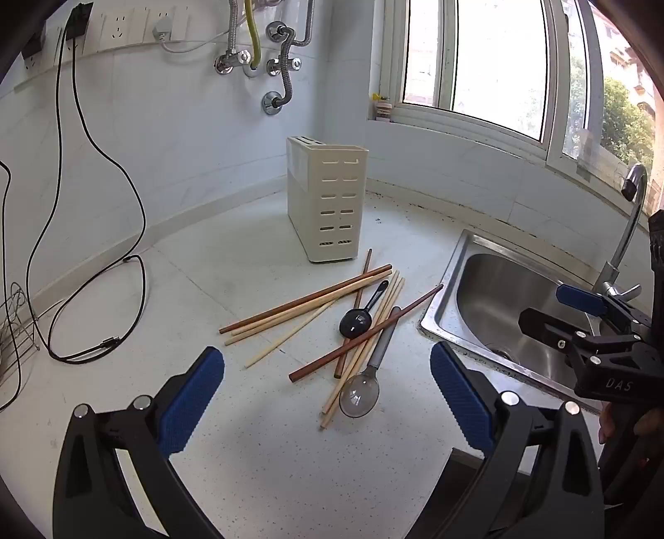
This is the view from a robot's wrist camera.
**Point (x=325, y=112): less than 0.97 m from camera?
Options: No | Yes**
Yes

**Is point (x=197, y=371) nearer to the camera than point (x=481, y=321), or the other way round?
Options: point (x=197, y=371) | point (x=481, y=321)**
point (x=197, y=371)

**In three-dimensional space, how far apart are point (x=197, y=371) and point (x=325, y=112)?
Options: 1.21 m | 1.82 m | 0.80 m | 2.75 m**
0.80 m

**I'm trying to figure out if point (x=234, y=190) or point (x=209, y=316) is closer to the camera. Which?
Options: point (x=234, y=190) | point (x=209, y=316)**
point (x=209, y=316)

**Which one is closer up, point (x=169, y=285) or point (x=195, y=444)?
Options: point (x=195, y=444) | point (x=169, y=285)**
point (x=195, y=444)

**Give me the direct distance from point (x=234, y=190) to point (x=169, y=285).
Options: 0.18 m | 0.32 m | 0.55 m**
0.32 m

